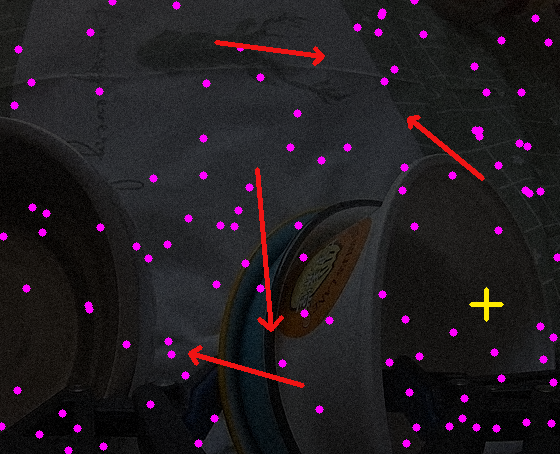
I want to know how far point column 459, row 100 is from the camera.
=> 14.7 inches
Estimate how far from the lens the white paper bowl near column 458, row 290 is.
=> 6.7 inches
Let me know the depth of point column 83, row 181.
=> 5.9 inches
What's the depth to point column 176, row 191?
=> 8.8 inches
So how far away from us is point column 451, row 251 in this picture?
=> 6.6 inches
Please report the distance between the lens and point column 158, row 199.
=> 8.5 inches
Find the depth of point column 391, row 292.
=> 6.8 inches
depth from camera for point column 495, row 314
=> 6.4 inches
